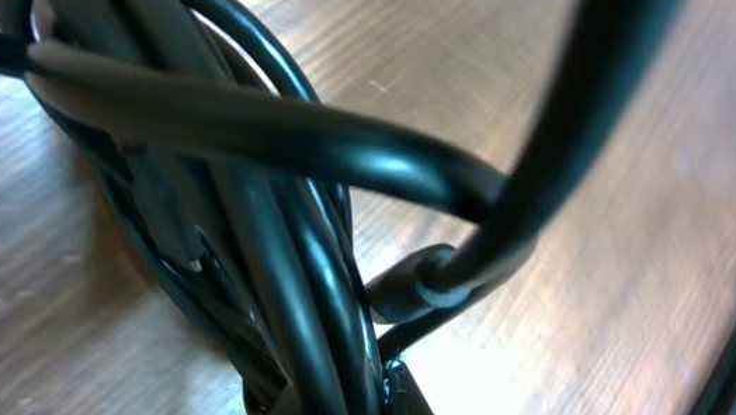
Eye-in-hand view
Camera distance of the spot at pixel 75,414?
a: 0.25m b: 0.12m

b

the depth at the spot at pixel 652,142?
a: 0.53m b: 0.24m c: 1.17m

b

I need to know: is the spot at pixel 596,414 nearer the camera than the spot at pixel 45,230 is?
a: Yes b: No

b

